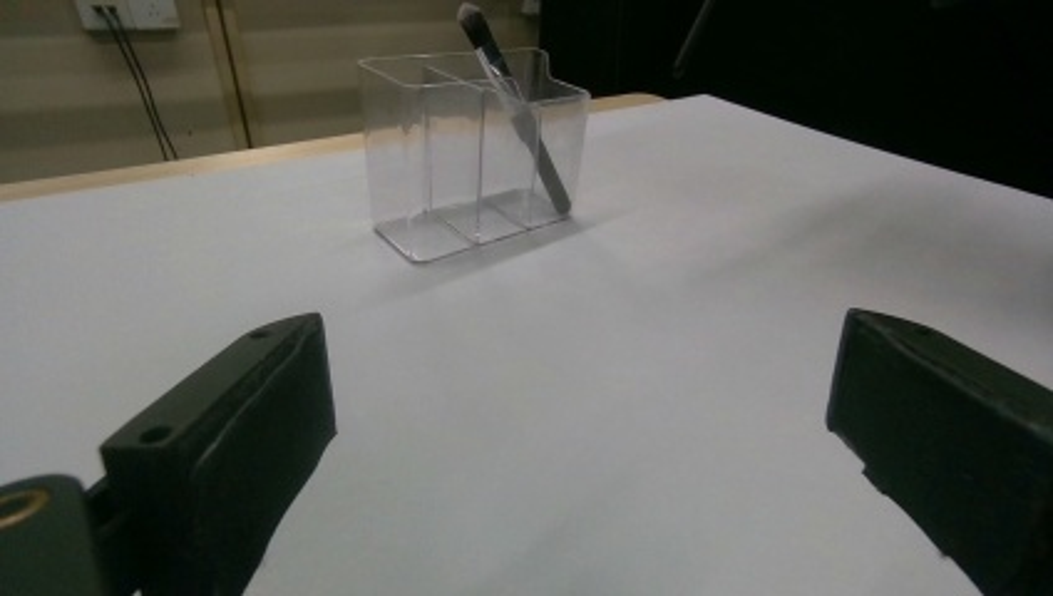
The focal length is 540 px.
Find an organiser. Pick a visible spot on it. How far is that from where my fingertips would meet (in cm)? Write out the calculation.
Where the fingertips would meet: pixel (573, 334), depth ≈ 11.4 cm
Organiser: pixel (475, 150), depth ≈ 29.4 cm
Ahead = object depth − fingertip depth = 29.4 − 11.4 = 18.0 cm
Right of the fingertips ≈ -3.8 cm
Down from the fingertips ≈ -8.8 cm
Distance = √(ahead² + right² + down²) = √(18.0² + (-3.8)² + (-8.8)²) = 20.4 cm
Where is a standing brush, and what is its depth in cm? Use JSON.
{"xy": [515, 103], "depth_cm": 29.5}
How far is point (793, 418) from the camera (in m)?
0.235
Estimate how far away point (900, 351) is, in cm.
6.8
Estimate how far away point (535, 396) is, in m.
0.233
